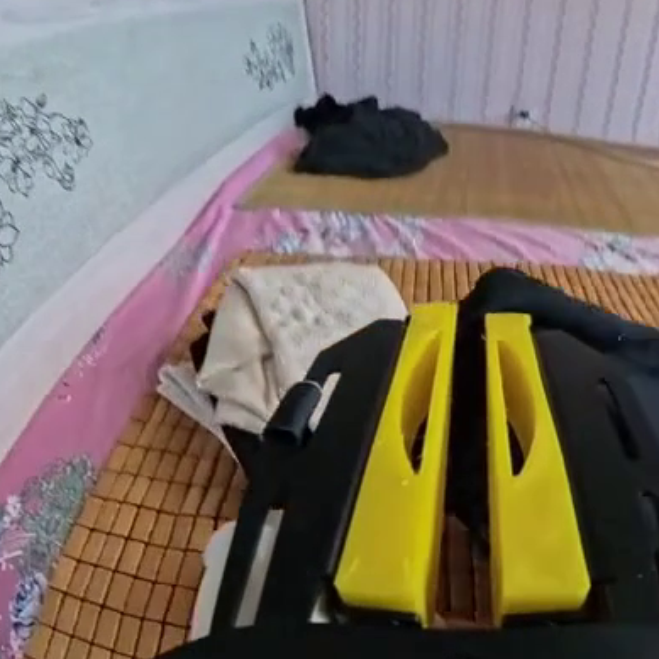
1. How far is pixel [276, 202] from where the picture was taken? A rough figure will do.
approximately 114 centimetres
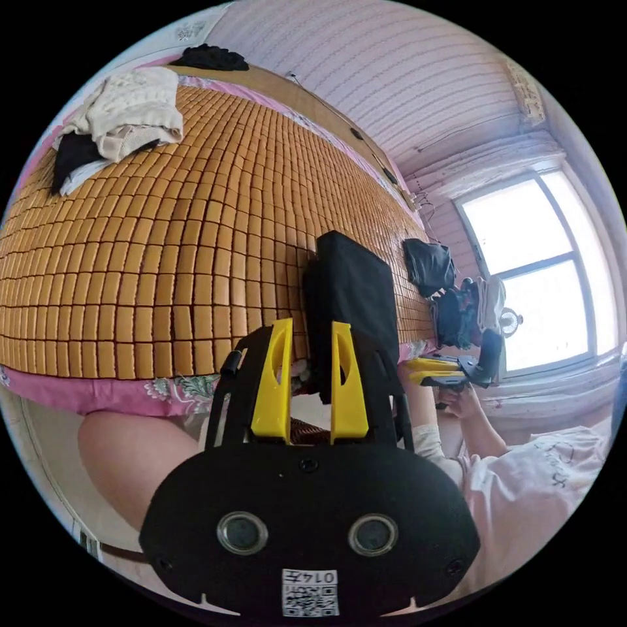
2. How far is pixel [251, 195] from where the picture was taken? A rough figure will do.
approximately 28 centimetres
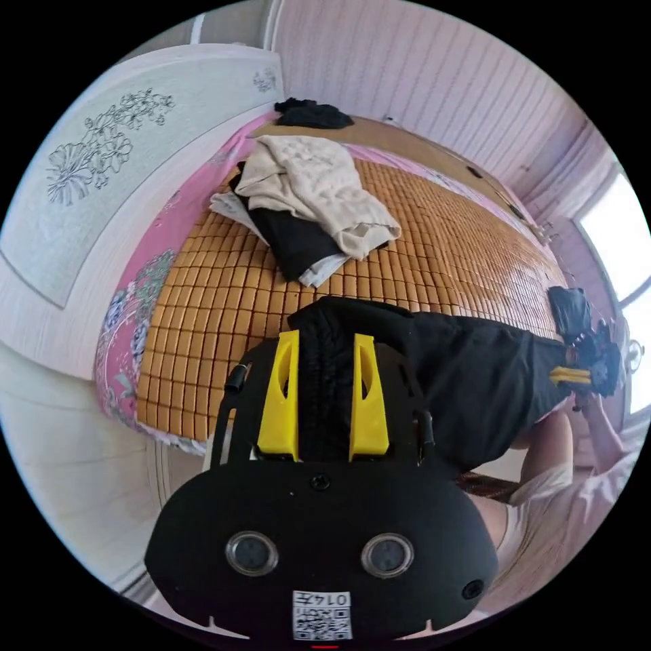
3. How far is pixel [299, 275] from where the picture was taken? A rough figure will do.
approximately 31 centimetres
